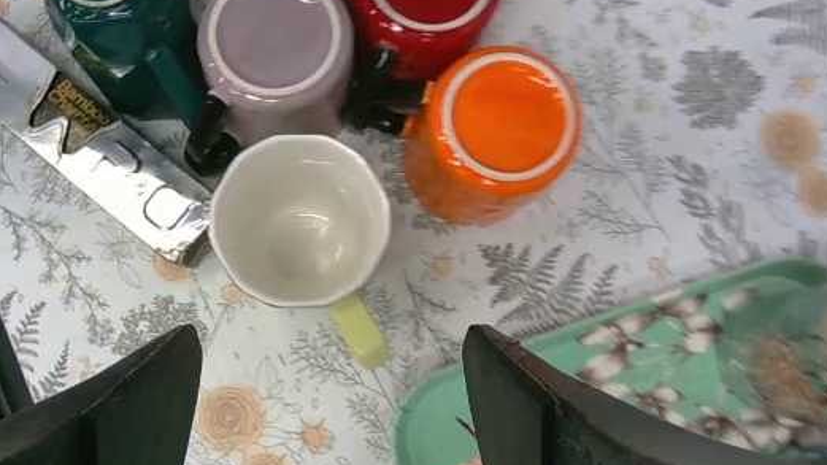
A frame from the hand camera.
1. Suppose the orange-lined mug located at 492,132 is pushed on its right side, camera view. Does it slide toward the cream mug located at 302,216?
yes
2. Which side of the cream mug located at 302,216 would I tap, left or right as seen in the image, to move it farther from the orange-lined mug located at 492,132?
right
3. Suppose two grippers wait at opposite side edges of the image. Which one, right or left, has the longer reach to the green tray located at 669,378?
left
